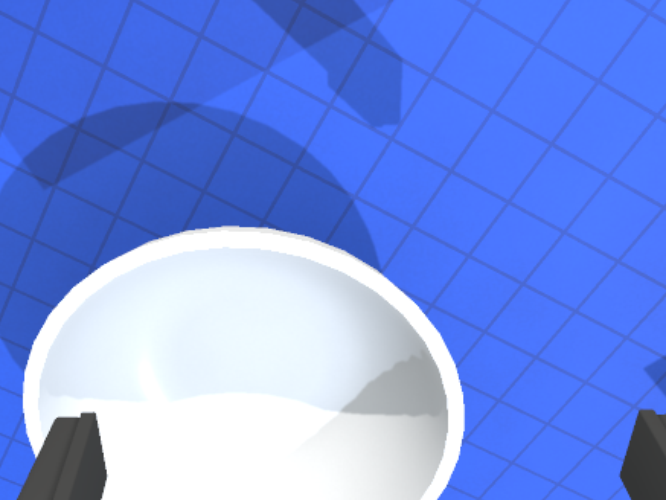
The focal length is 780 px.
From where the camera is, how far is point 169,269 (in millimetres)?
155

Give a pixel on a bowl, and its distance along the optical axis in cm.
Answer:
(250, 403), 17.7 cm

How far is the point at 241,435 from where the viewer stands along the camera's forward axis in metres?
0.18

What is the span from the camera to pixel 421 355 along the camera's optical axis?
0.502 feet

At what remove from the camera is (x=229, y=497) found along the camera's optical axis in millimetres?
178

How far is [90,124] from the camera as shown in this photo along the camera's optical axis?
0.15m

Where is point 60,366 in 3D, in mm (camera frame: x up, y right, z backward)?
(-23, -54, -151)

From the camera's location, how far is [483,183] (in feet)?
0.53

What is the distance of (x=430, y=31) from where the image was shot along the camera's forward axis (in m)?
0.15

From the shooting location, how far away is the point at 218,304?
0.17 meters
